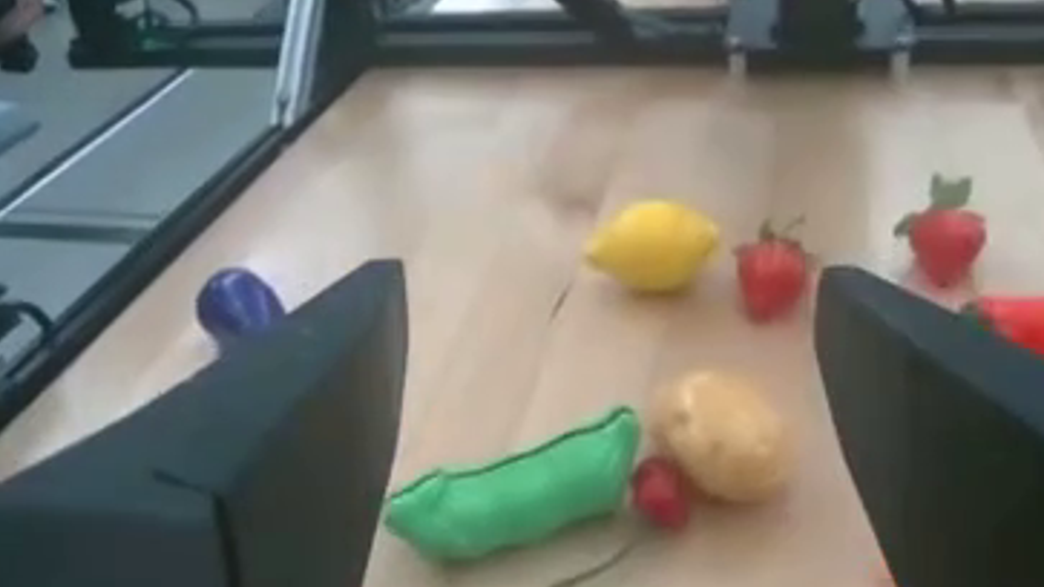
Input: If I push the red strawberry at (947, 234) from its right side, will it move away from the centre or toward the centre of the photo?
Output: Toward the centre.
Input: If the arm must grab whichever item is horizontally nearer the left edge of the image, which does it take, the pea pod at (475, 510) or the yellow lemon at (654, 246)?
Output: The pea pod.
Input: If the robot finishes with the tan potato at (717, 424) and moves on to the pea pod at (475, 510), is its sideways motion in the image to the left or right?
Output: Left.
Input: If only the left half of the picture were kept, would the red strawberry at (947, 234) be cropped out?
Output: Yes.
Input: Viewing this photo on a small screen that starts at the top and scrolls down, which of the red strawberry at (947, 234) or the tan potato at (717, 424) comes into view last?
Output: The tan potato.
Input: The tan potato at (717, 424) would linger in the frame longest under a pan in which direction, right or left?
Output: Right.
